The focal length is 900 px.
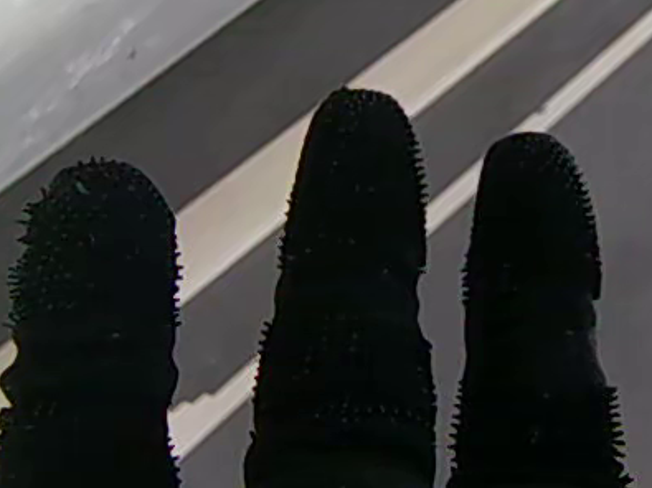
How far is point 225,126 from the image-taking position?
0.52m

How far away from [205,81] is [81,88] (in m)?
0.09

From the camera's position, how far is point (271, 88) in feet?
1.72

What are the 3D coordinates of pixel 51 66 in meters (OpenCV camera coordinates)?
(-0.110, -0.075, 0.400)

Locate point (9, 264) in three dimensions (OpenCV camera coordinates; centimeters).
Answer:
(-14.9, 0.7, 48.8)

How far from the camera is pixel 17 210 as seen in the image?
0.49 m

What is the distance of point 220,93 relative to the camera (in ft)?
1.70

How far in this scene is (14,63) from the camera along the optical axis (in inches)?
14.56

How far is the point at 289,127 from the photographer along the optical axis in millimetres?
525

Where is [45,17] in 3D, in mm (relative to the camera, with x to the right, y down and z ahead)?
(-100, -84, 352)

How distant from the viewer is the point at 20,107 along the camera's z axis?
1.358 feet

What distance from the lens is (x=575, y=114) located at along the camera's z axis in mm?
557

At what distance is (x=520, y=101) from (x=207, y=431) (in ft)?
0.85

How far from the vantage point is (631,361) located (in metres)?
0.56
